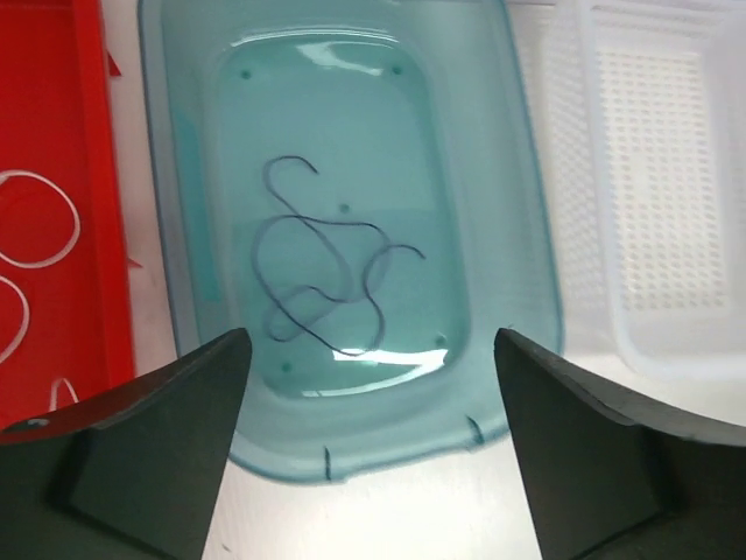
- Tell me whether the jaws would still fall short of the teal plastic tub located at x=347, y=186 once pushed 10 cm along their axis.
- yep
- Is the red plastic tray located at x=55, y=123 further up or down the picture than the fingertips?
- The red plastic tray located at x=55, y=123 is further up in the picture.
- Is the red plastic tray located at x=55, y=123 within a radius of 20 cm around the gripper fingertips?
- nope
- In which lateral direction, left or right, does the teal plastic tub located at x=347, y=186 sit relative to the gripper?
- From what I can see, left.
